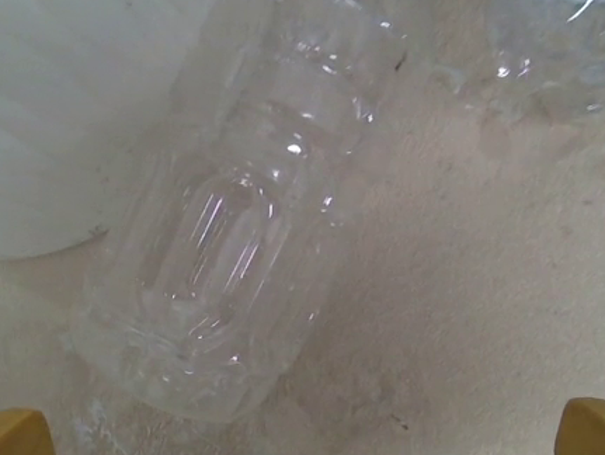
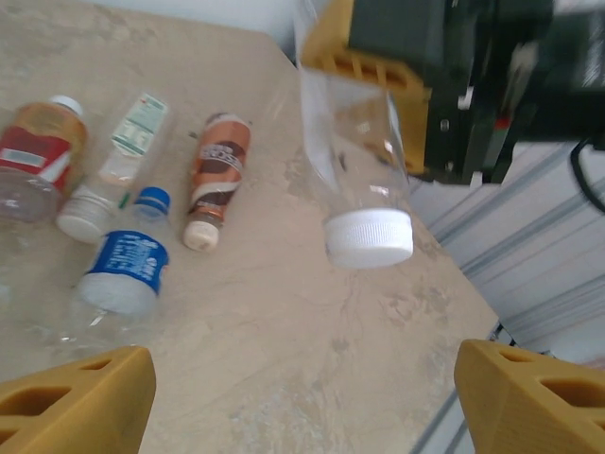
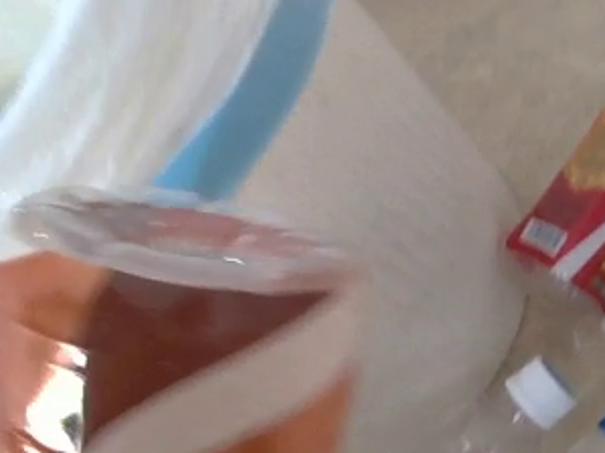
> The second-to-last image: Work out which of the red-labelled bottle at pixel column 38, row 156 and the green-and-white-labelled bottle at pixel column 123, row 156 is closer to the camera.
red-labelled bottle
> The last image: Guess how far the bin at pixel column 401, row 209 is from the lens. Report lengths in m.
0.34
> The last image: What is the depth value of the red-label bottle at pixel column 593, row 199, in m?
0.37
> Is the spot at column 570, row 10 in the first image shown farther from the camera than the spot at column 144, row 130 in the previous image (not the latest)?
no
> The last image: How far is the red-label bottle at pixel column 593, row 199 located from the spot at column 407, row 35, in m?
0.27
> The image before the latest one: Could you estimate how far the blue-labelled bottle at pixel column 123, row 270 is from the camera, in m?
0.27
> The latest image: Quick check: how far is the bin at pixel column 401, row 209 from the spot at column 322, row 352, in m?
0.23
